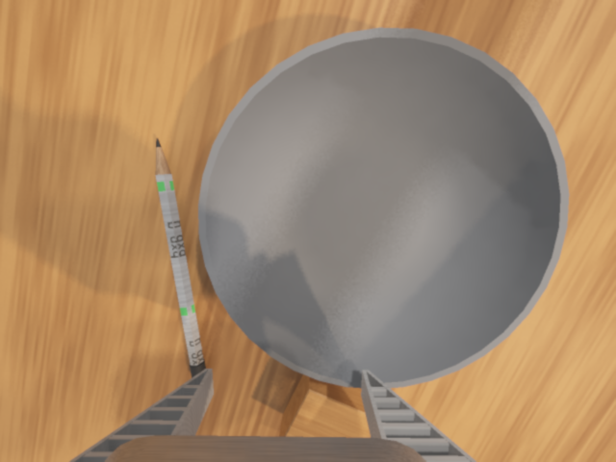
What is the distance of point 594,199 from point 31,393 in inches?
13.39

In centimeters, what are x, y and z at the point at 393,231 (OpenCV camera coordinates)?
(4.3, 0.0, 14.0)

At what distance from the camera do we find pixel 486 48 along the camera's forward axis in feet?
0.41

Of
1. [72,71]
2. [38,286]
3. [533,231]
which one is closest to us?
[533,231]

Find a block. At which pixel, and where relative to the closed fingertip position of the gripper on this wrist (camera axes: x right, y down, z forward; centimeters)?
(324,411), offset (1.8, 2.5, 1.8)

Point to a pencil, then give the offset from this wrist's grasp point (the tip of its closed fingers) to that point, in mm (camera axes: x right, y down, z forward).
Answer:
(178, 261), offset (-58, -51, 22)

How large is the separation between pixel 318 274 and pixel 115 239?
112 mm

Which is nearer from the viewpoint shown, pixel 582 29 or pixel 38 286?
pixel 582 29

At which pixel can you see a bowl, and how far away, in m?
[383,207], 0.138 m

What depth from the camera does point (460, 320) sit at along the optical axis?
0.13m

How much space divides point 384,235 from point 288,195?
2.07 inches

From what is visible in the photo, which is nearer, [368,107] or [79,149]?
[368,107]

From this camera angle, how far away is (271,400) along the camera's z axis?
169 millimetres

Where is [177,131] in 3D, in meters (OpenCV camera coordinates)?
(-0.065, -0.050, 0.139)

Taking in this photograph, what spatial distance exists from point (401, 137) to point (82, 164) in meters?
0.16

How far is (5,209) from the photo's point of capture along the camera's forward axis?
15.2 cm

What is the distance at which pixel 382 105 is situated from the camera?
122mm

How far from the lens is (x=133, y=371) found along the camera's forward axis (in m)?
0.17

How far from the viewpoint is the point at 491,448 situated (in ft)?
0.55

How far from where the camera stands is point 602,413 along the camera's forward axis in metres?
0.16
